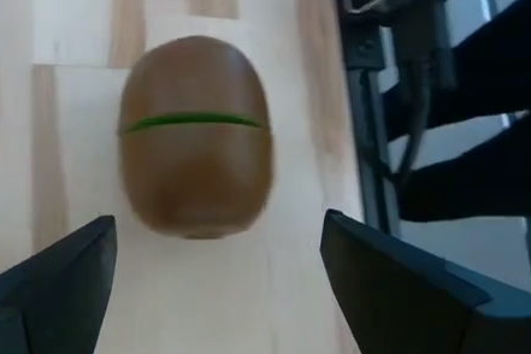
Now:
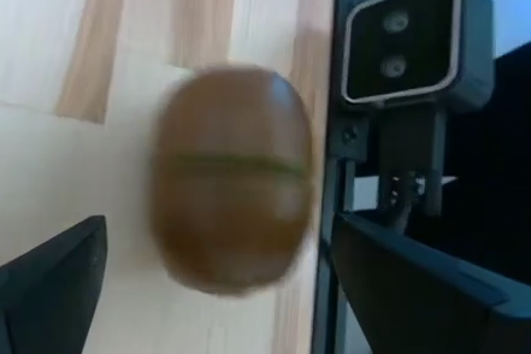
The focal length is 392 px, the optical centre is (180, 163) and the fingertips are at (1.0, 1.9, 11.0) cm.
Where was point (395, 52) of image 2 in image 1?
out of view
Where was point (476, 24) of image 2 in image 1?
out of view
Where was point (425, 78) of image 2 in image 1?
out of view
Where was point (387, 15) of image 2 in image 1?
out of view
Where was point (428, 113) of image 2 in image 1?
[426, 0]
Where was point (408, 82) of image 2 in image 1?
out of view
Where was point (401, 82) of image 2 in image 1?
out of view
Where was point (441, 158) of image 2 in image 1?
[445, 35]
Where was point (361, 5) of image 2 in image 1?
out of view
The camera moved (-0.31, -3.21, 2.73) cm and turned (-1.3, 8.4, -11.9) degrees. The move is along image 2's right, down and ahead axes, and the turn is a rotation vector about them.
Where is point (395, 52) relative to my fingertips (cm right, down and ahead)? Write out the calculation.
Match in image 1: out of view, so can't triangulate
Estimated depth ≈ 14.6 cm
Right of the camera = (x − centre x) × depth ÷ focal length = (395 − 180) × 14.6 ÷ 392 = 8.0 cm
Down from the camera = (y − centre y) × depth ÷ focal length = (52 − 163) × 14.6 ÷ 392 = -4.1 cm
Offset = (right, down, depth) − fingertips = (8.0, -4.1, 14.6) − (1.0, 1.9, 11.0) = (7.0, -6.0, 3.6) cm
Would closing now pinch that exact spot? no
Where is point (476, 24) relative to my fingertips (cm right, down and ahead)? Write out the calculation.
Match in image 1: out of view, so can't triangulate
Estimated depth ≈ 13.2 cm
Right of the camera = (x − centre x) × depth ÷ focal length = (476 − 180) × 13.2 ÷ 392 = 10.0 cm
Down from the camera = (y − centre y) × depth ÷ focal length = (24 − 163) × 13.2 ÷ 392 = -4.7 cm
Offset = (right, down, depth) − fingertips = (10.0, -4.7, 13.2) − (1.0, 1.9, 11.0) = (9.0, -6.6, 2.2) cm
Would closing now pinch that exact spot? no
